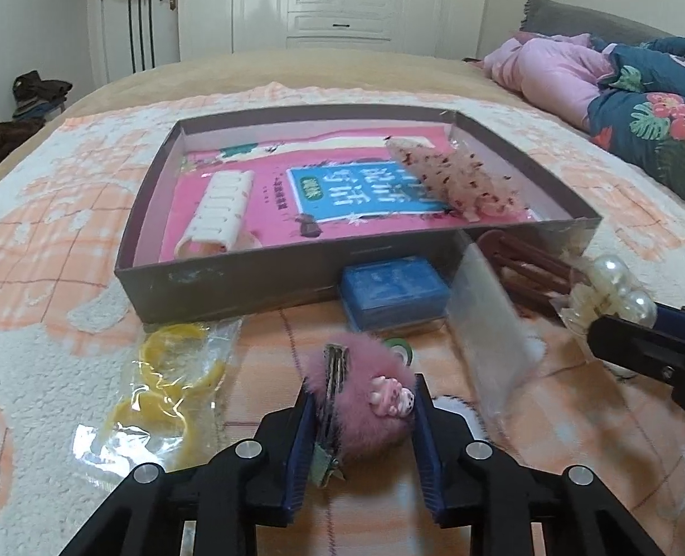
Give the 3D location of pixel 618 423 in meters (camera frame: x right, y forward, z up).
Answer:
(0.131, 0.112, -0.067)

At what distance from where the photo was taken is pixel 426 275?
153mm

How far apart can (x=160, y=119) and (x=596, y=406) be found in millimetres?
568

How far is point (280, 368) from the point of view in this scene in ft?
0.449

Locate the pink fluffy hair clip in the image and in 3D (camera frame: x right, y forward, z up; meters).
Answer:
(363,411), at (0.006, 0.090, -0.037)

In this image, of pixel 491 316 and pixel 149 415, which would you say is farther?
pixel 491 316

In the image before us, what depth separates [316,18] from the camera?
2011 millimetres

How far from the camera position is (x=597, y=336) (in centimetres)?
10.8

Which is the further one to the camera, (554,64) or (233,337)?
(554,64)

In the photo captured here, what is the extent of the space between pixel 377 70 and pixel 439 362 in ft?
3.025

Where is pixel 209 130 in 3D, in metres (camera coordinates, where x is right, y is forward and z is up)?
(-0.130, 0.296, 0.145)

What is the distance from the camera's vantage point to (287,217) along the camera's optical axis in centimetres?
22.4

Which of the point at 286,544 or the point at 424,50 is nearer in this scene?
the point at 286,544

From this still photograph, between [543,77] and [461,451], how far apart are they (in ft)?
3.250

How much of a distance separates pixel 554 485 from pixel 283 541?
0.083 metres

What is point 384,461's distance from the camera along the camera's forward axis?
10.9cm

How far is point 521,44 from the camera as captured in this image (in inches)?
34.34

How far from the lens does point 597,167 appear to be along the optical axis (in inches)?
15.76
